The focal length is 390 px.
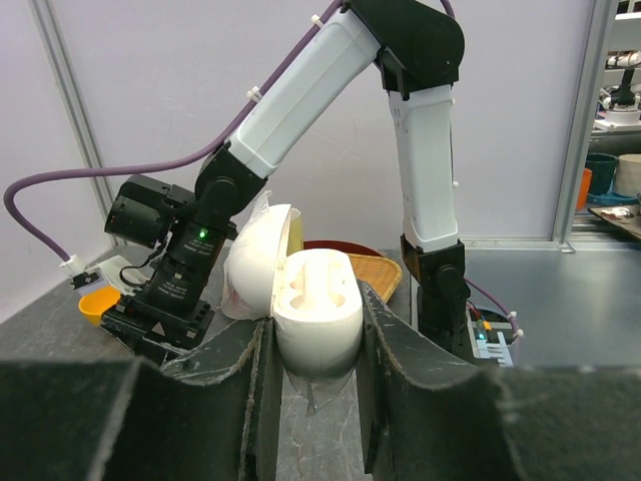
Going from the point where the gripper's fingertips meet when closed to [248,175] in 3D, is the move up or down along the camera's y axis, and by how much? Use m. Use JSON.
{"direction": "up", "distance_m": 0.086}

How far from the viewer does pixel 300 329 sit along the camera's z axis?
97 mm

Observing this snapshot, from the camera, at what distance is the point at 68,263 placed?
16.69 inches

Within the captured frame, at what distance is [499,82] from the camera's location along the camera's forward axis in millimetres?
696

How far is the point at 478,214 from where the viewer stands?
80.7cm

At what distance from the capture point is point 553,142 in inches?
28.47

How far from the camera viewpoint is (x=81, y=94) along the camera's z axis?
2.793 feet

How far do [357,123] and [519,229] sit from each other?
1.305ft

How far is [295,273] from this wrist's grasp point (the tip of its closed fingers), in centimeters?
3.4

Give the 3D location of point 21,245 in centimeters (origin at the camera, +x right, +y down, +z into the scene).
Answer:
(-59.1, 0.5, 75.2)

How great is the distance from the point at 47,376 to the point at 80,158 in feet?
3.359

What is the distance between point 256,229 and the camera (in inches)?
4.84

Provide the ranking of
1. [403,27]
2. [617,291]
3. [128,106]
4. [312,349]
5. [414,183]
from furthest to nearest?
[128,106], [617,291], [414,183], [403,27], [312,349]

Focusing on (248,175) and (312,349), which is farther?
(248,175)

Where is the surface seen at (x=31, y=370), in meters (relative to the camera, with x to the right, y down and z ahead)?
(-0.027, 0.012, 0.035)

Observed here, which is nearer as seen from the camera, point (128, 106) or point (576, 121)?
point (576, 121)

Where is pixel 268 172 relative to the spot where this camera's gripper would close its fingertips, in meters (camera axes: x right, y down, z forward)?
(-0.057, -0.090, 0.254)

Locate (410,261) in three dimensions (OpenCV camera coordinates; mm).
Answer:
(111, 25, 521)

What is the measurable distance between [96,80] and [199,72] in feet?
0.791

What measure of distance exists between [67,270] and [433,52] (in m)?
0.442

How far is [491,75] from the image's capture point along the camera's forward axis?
27.32 inches

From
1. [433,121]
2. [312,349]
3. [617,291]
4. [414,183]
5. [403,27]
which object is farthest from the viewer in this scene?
[617,291]

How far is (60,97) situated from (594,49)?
1.030 m

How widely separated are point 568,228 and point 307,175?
0.536 metres

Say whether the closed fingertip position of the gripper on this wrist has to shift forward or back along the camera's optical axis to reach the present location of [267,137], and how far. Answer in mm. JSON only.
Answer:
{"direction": "forward", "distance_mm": 243}

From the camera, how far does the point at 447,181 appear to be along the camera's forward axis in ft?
1.493
